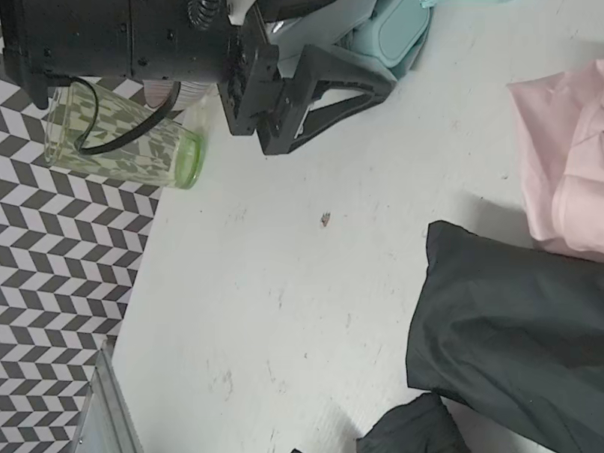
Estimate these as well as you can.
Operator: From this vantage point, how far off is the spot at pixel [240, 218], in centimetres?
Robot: 44.6 centimetres
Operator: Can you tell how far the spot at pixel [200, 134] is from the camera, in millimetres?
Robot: 543 millimetres
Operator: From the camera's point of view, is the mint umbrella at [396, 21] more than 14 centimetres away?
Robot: yes
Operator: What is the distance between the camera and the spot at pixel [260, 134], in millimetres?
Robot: 325 millimetres
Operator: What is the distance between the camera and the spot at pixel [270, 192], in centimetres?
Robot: 41.7 centimetres
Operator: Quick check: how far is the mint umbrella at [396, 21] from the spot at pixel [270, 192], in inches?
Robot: 6.3 inches
